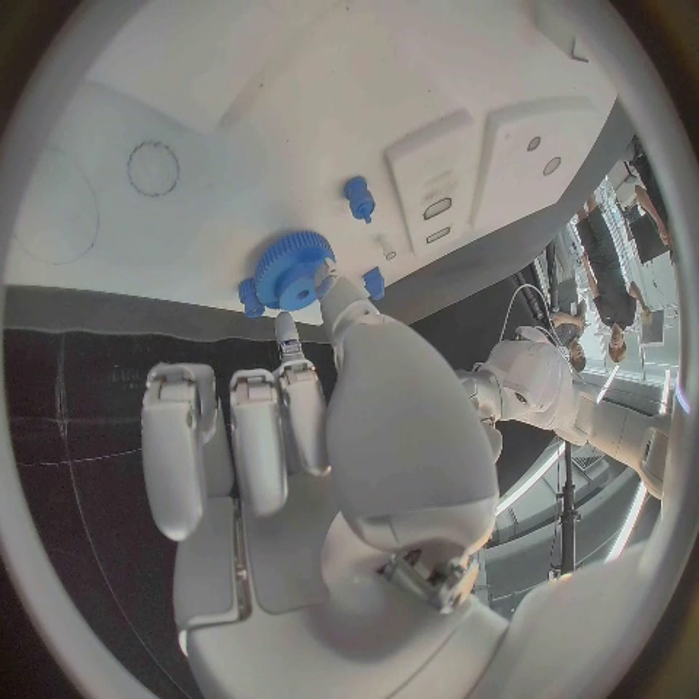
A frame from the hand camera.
> Q: distance between point column 404, row 153 and the gear located at column 290, row 270, in mm?
88 millimetres
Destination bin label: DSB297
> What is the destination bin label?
DSB297
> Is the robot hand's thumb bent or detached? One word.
Bent
> Tell me how far into the scene point column 321, row 187 sits, measured from the camera. [mm]
94 millimetres
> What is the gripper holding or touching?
It is touching a blue toothed gear with its fingertips.
> For this image, determine the depth of the gear located at column 290, row 270. [mm]
122 millimetres
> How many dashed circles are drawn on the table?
One small dashed circle.
